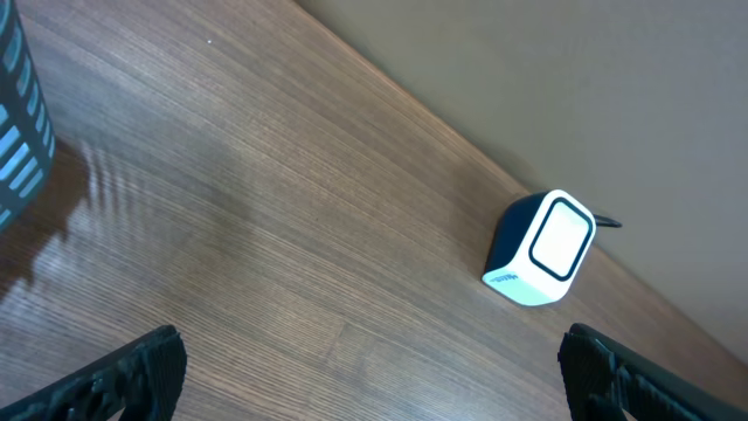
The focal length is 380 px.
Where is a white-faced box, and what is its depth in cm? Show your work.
Location: (544, 235)
Edges: (512, 300), (564, 192)
Apparent size = √((564 − 512)² + (300 − 192)²) = 120 px
Actual size ≈ 14.3 cm
Distance = focal length × actual size ÷ apparent size = 380 × 14.3 ÷ 120 = 45.3 cm
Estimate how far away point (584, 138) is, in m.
0.437
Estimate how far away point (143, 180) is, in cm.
32.3
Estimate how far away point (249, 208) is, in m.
0.359
